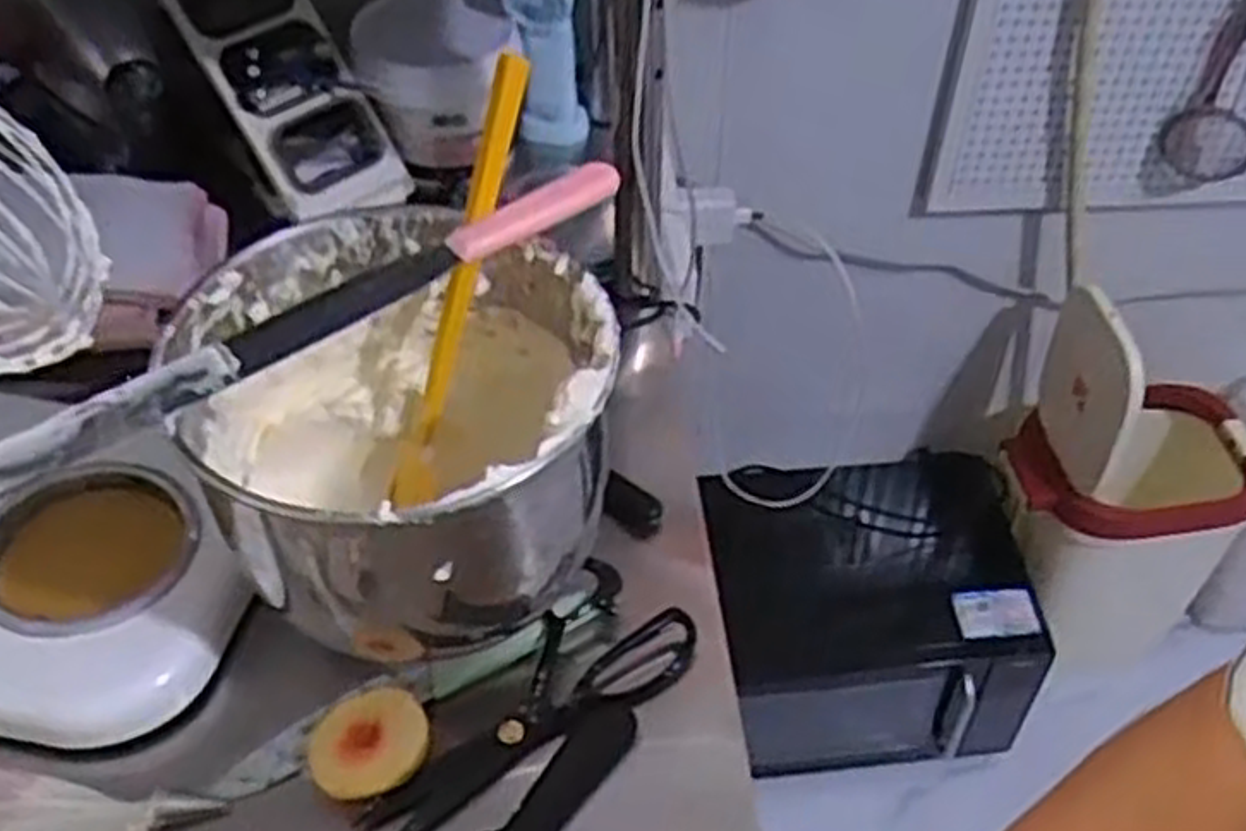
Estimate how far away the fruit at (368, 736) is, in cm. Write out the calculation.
Edge pixels: (307, 743), (429, 743)
True span ≈ 7.0 cm
Span in pixels = 429 - 307 = 122 px
Focal length ≈ 1190 px
Depth = focal length × true span / span in pixels = 1190 × 7.0 / 122 = 68.3 cm
